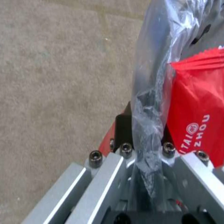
Question: what is distance between the spot at [73, 64] and the spot at [95, 131]
Give it in inches. Answer in JSON.
Answer: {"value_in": 8.8}

Question: Depth of the spot at [40, 20] minus depth of the spot at [0, 81] in inches? Answer in JSON.
Answer: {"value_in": 5.6}

Question: whether the spot at [54, 112] is farther from the viewer than the spot at [5, 171]
Answer in JSON.
Answer: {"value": true}

Question: Which has the lower depth value, the spot at [73, 64] or the spot at [95, 131]? Answer in JSON.
Answer: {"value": "spot at [95, 131]"}

